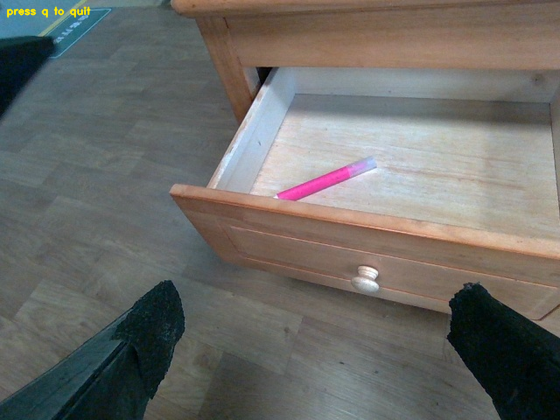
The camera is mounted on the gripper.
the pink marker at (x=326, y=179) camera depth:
16.7 inches
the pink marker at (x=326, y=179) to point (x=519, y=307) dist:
9.1 inches
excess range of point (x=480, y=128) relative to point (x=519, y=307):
5.3 inches
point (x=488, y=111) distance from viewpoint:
17.0 inches
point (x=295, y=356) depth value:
24.3 inches
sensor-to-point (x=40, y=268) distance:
34.1 inches
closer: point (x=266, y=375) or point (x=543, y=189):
point (x=543, y=189)
